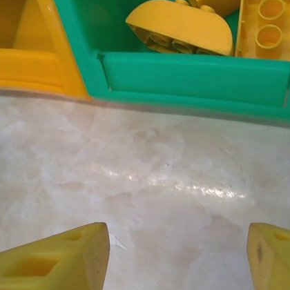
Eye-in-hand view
Q: Before grasping the green bin at pixel 191,80, what lateral and vertical alignment move is needed? No need to be exact.
A: 1 cm to the right; 4 cm up
Q: How far forward must the end effector still travel before its fingertips draw level with the green bin at pixel 191,80? No need to be exact.
A: roughly 6 cm
